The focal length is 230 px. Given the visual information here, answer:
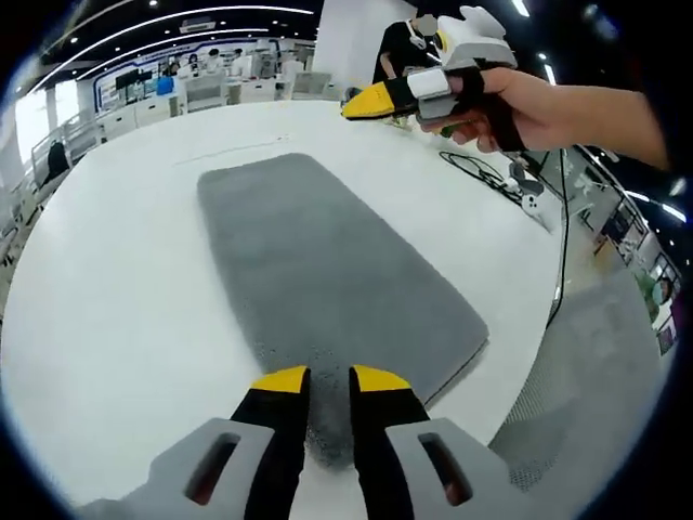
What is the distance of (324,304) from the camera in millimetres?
181

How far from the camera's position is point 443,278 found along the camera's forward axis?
0.22 m

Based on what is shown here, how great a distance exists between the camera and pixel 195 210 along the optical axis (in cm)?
24.3

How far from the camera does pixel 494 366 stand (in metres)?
0.17

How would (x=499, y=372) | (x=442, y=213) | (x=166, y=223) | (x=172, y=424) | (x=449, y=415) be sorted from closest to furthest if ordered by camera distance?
(x=172, y=424) < (x=449, y=415) < (x=499, y=372) < (x=166, y=223) < (x=442, y=213)

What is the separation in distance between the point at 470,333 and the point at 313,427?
14.7 cm

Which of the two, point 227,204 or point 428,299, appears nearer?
point 428,299

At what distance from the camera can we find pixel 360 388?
86 millimetres

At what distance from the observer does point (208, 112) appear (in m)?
0.65

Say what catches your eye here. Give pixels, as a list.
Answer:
- white worktop (108, 325)

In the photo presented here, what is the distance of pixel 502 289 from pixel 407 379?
205 mm

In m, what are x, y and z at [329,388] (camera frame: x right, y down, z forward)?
(-0.006, 0.081, 0.135)

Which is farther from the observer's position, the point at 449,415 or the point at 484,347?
the point at 484,347

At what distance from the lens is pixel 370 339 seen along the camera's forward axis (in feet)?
0.54

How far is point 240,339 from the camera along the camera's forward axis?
0.16 m

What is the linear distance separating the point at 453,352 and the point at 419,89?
215mm

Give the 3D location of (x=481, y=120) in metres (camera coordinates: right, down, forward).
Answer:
(0.140, -0.141, 0.160)
